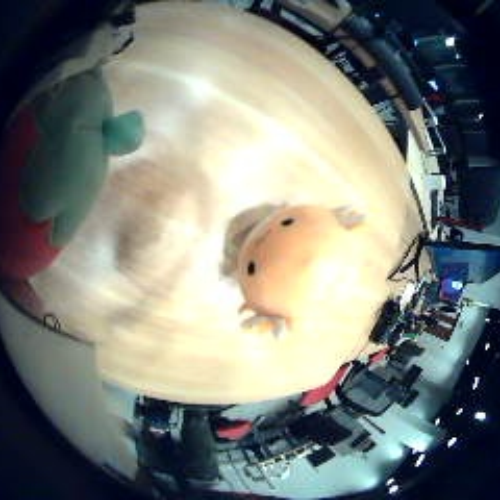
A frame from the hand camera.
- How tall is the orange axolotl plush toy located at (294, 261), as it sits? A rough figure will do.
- It stands 12 cm high.
